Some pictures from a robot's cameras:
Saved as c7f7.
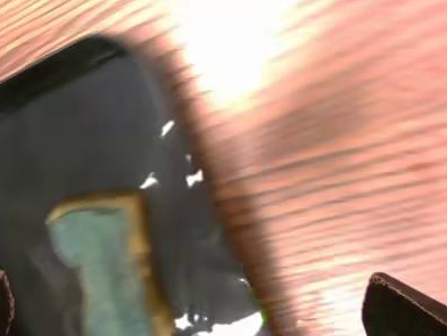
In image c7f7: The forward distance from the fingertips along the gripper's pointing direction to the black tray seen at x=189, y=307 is 10.2 cm.
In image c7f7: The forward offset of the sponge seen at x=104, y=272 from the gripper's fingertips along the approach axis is 9.4 cm.
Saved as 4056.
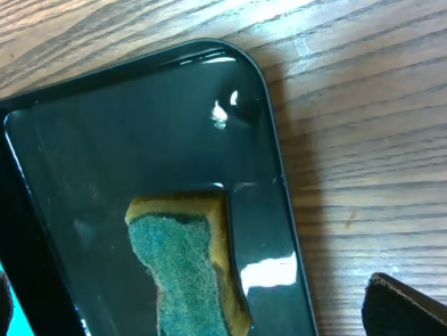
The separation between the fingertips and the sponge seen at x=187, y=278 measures 11.1 cm.
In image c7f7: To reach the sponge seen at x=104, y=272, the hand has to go left.
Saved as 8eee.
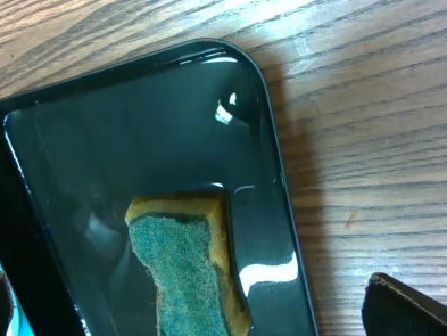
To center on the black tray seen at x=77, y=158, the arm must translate left.
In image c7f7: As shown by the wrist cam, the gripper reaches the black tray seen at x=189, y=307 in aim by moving down.
